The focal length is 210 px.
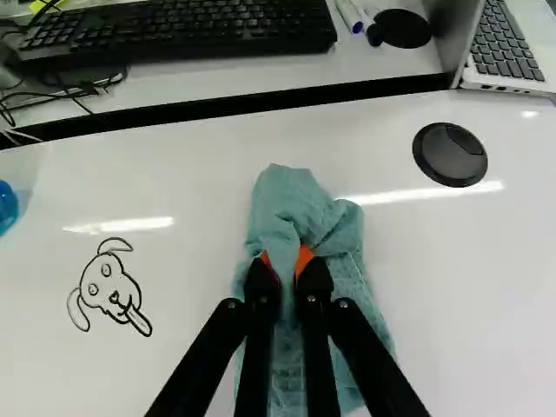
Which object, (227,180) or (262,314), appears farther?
(227,180)

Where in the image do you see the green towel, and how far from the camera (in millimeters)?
[292,204], 164 millimeters

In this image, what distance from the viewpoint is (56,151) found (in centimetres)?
25.1

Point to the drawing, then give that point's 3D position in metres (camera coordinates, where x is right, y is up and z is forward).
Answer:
(111, 290), at (-0.176, -0.075, 0.207)

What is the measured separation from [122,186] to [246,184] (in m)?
0.143

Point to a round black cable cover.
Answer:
(449, 155)

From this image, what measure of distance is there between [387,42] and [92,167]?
16.97 inches

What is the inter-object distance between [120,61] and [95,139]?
0.113 m

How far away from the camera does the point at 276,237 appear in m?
0.151

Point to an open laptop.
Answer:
[510, 43]

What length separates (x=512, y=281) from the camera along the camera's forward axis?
0.681 feet

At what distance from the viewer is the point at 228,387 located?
0.599 feet

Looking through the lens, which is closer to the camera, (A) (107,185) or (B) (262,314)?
(B) (262,314)

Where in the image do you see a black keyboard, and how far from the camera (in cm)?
(182, 27), 26.7 cm

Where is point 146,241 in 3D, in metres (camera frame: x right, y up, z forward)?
(-0.149, -0.026, 0.221)

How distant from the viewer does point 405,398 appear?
0.259 ft

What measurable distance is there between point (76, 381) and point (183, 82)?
353 millimetres

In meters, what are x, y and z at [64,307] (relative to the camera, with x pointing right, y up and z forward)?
(-0.223, -0.092, 0.202)

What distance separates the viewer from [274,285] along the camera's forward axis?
0.131 m

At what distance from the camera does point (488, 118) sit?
265 millimetres

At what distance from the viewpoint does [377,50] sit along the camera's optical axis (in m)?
0.295
